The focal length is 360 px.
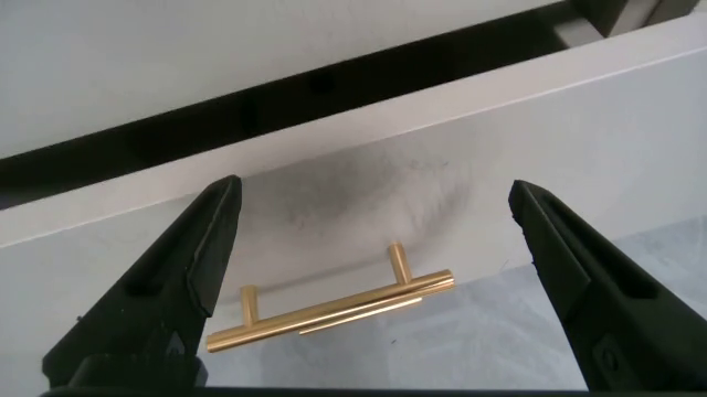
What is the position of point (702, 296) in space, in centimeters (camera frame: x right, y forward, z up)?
(54.5, 55.9, -15.1)

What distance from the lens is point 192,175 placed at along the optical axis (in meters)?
0.152

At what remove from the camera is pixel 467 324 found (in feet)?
1.911

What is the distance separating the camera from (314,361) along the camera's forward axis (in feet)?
2.039

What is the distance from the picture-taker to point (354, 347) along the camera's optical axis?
2.028ft

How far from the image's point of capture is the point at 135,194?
153 mm

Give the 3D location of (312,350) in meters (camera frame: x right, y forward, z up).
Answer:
(-0.069, 0.626, -0.263)

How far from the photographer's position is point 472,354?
571mm

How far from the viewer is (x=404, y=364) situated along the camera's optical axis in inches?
23.27

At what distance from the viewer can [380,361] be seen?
601 mm

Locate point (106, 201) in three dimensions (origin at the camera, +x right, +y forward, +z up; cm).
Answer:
(-10.6, 15.5, -0.1)

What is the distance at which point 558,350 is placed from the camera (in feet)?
1.748
